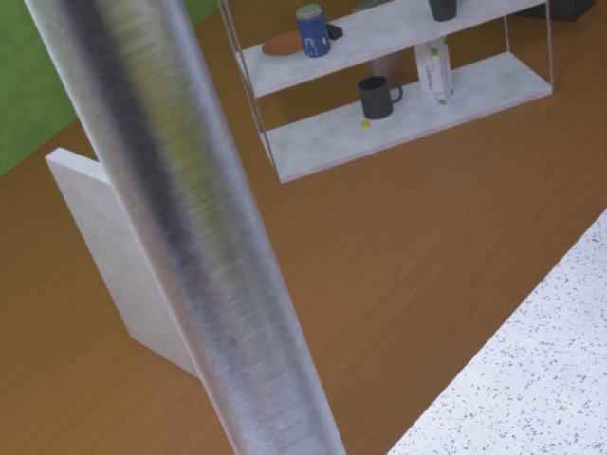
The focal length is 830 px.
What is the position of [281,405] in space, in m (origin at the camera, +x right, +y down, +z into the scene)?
(-0.008, 0.065, 0.303)

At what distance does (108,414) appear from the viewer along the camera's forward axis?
1.761 m

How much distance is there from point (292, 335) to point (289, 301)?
0.012 metres

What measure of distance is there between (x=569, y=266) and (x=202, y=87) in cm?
64.1

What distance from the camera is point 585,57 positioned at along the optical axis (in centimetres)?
250.9

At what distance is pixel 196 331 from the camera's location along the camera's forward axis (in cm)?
28.3

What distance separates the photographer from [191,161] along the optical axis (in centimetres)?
24.8

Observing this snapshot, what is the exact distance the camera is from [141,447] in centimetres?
166.4

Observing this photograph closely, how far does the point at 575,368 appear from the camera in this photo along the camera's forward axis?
0.713 m

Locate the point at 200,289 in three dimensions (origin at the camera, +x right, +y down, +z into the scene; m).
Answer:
(-0.034, 0.020, 0.271)

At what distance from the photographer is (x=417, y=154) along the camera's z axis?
2299mm

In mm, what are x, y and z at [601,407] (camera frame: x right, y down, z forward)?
(238, 143, 676)

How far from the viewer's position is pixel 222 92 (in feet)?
9.552

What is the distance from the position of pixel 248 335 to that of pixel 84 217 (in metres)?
1.476

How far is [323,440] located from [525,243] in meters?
1.651

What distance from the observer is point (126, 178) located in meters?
0.250
